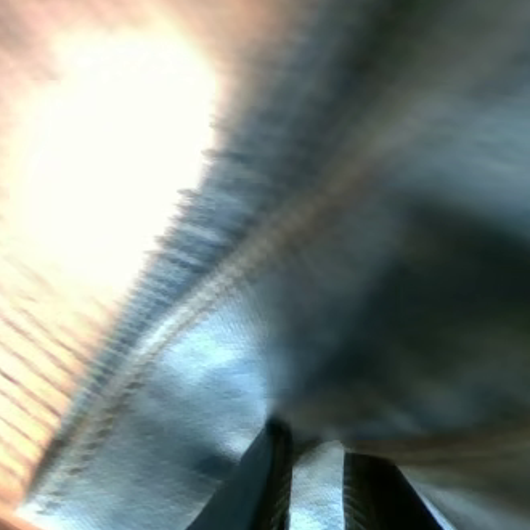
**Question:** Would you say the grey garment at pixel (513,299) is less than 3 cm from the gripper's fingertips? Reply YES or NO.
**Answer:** NO

